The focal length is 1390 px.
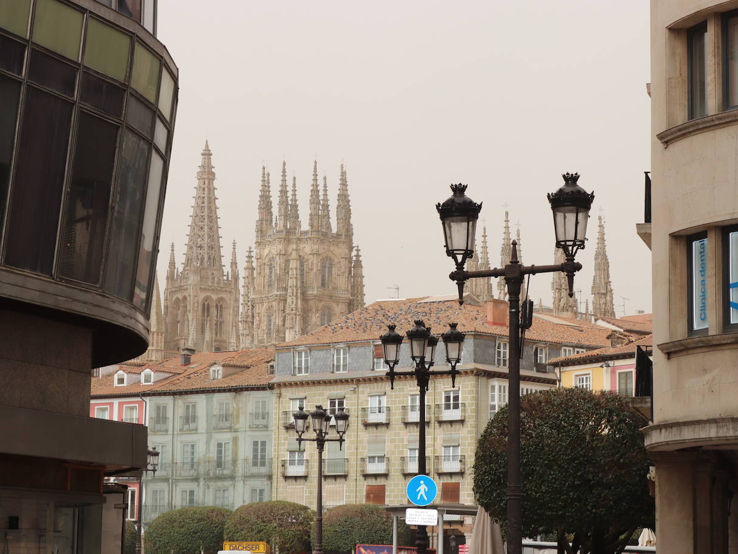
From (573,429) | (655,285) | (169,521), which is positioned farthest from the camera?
(169,521)

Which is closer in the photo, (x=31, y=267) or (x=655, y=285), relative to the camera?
(x=31, y=267)

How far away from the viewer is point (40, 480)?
55.4 ft

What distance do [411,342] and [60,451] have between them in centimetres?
693

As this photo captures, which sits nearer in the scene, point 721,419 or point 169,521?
point 721,419

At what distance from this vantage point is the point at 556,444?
1228 inches

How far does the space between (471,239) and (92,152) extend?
4736mm

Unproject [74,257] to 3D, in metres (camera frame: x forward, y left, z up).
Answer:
(16.61, 3.50, 0.23)

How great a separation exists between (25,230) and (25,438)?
233 centimetres

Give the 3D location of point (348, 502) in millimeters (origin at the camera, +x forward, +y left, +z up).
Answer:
(75271, 1111, -12210)

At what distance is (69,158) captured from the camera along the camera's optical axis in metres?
16.2

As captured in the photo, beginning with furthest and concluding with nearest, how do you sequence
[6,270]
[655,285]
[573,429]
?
[573,429]
[655,285]
[6,270]

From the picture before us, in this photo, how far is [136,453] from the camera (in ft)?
59.6

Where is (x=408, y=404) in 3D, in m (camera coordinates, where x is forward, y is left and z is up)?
(75.23, -2.16, -6.91)

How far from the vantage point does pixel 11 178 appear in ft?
50.6

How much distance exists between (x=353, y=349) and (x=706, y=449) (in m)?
60.6

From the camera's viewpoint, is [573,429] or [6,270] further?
[573,429]

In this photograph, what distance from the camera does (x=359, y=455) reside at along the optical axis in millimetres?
75826

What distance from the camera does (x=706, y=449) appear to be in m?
18.8

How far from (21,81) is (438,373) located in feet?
192

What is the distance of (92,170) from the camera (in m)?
16.7

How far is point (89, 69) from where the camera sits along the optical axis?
16.6 m

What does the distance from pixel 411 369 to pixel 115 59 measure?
6086 centimetres
